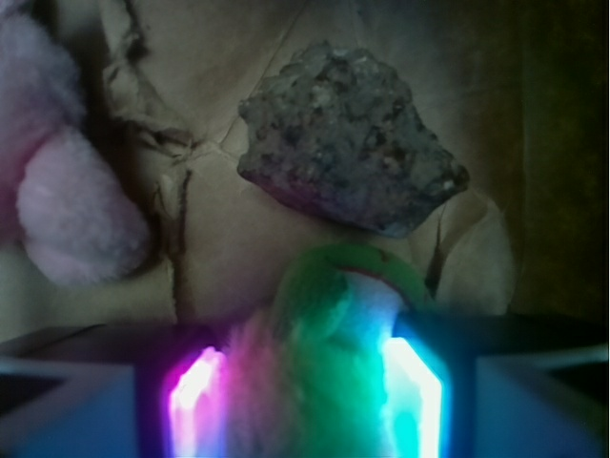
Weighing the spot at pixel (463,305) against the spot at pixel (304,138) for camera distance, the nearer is the spot at pixel (304,138).
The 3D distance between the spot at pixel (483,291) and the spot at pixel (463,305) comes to 0.6 cm.
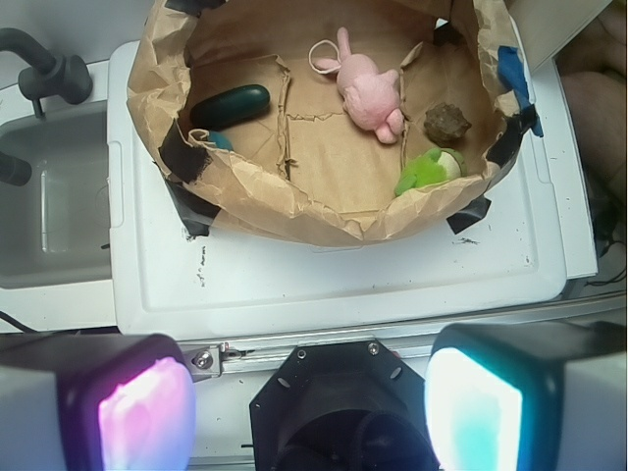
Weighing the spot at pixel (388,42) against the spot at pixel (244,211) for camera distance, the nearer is the spot at pixel (244,211).
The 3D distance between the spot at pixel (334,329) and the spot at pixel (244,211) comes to 14.7 cm.
